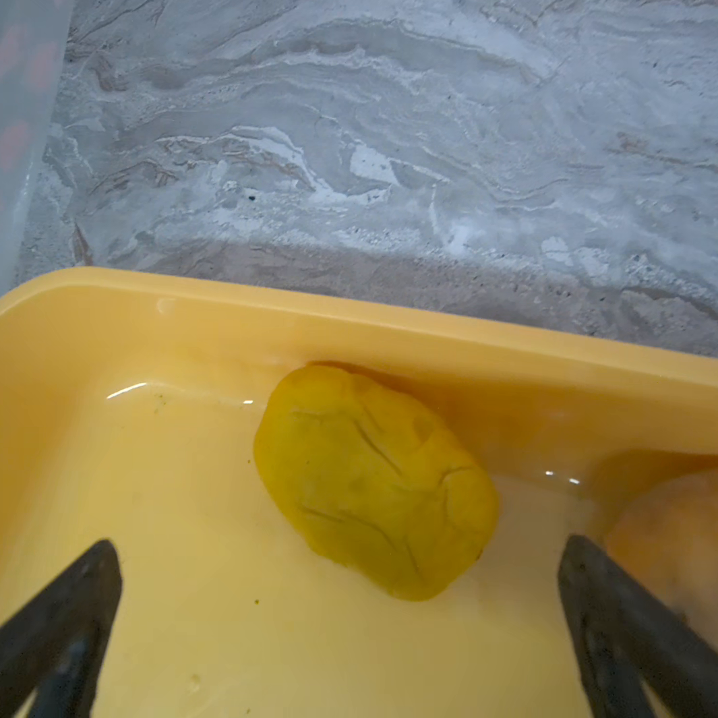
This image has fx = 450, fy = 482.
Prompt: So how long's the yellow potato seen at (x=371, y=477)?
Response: approximately 0.083 m

